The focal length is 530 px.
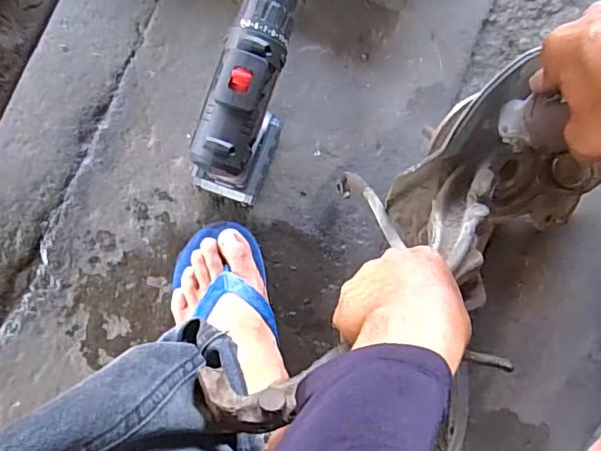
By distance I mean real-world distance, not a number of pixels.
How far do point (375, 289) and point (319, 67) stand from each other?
1.192ft

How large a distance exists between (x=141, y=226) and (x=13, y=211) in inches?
5.48

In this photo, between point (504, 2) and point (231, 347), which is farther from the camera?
point (504, 2)

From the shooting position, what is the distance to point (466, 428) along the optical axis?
0.592 m

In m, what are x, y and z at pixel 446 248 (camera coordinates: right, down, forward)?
(0.121, 0.018, 0.445)

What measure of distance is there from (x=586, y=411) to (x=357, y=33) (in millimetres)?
516

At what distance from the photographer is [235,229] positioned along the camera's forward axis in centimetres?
57.6

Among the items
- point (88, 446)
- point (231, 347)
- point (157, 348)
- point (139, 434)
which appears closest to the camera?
point (88, 446)

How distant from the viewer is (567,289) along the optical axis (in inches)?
24.90

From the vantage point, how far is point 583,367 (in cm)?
62.3

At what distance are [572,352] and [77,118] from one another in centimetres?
62.9

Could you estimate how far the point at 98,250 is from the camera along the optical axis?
0.592 m

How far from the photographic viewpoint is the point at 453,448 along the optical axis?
58.4 centimetres

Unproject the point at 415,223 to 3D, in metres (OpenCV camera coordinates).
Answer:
(0.117, -0.003, 0.544)

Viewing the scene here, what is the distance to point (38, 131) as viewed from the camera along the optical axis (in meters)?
0.596

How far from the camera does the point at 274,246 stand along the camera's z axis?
0.609m

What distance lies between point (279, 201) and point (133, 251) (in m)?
0.172

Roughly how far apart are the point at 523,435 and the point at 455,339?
383 mm

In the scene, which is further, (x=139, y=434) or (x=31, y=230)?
(x=31, y=230)

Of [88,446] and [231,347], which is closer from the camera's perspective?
[88,446]

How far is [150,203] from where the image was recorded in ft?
1.970

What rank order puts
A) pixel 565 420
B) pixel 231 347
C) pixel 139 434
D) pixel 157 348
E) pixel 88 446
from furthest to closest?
pixel 565 420 → pixel 231 347 → pixel 157 348 → pixel 139 434 → pixel 88 446

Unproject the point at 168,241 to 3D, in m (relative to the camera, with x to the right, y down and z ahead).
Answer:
(-0.147, 0.017, 0.599)
